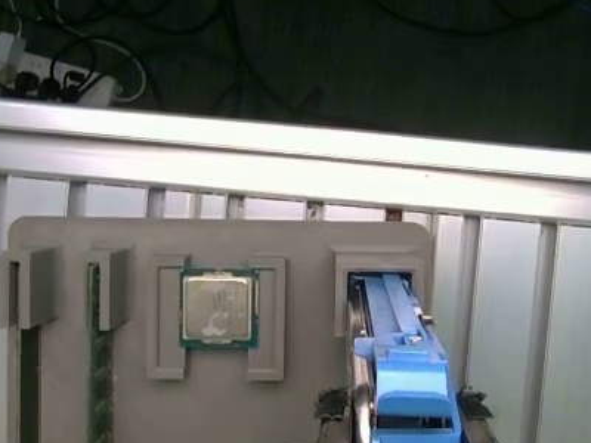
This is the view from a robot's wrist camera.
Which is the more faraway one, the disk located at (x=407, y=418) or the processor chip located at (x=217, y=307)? The processor chip
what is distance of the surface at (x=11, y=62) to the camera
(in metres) Around 1.129 metres
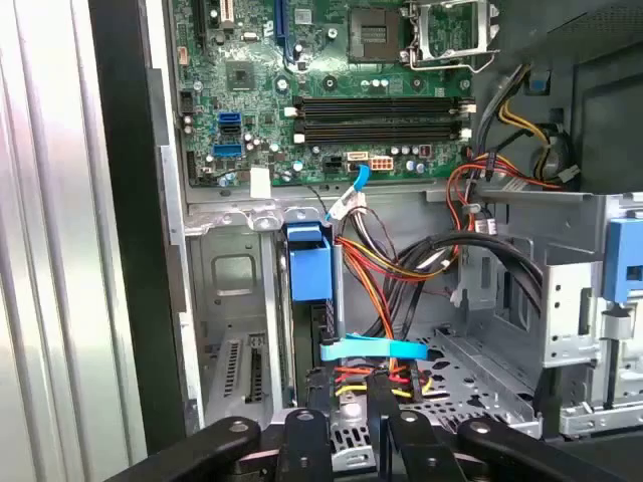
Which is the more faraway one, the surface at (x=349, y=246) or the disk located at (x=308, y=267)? The surface at (x=349, y=246)
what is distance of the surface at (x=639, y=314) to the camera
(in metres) Around 0.233 metres
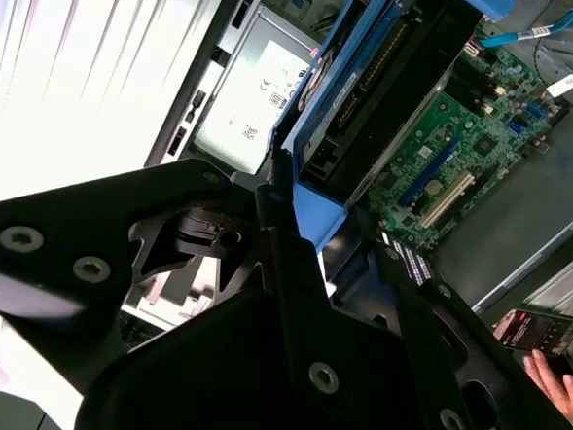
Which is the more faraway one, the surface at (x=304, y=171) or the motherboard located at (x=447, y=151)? The motherboard located at (x=447, y=151)
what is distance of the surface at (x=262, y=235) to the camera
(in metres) Around 0.097 metres
